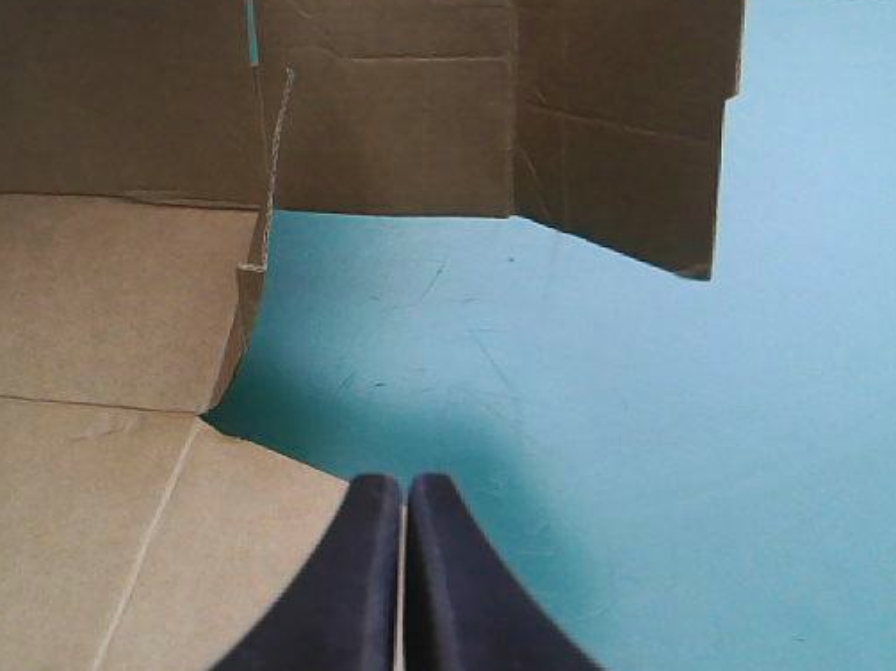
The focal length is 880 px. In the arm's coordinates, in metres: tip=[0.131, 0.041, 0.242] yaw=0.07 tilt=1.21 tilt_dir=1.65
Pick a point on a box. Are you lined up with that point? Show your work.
Box: pixel (4, 420)
Where the gripper would land, going straight down: below the picture
Offset right in the picture ≈ -0.155 m
Offset up in the picture ≈ 0.154 m
Picture right, in the arm's axes = (cos(yaw), sin(yaw)) = (cos(0.07), sin(0.07)) = (0.998, 0.070)
Picture up, in the arm's axes = (-sin(yaw), cos(yaw)) = (-0.070, 0.998)
Move = offset right × picture right + offset up × picture up = -0.155 × (0.998, 0.070) + 0.154 × (-0.070, 0.998) = (-0.165, 0.143) m
Target = tip + move = (0.131, 0.041) + (-0.165, 0.143) = (-0.034, 0.184) m
Distance to move = √((-0.165)² + 0.143²) = 0.218 m
Lined up (within 0.02 m)? 0.218 ≥ 0.02, so no
